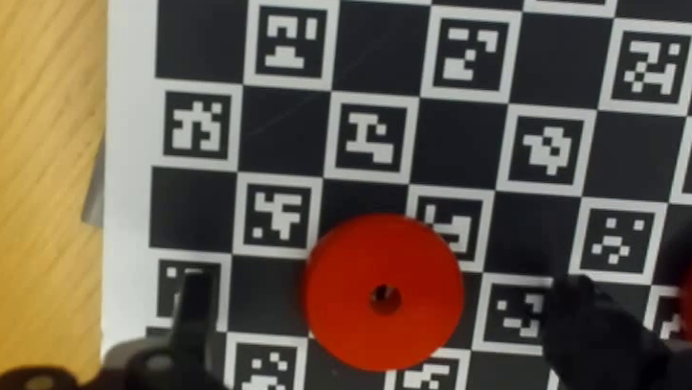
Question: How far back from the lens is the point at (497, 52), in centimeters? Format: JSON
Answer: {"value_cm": 16.2}

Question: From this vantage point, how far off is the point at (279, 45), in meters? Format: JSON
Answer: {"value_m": 0.157}

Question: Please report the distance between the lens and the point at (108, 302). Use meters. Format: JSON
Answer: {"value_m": 0.166}

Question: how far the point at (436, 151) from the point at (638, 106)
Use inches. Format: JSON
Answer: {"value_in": 1.8}

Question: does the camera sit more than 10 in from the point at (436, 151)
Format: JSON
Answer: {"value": false}

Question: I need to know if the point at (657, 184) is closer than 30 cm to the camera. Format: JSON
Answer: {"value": true}

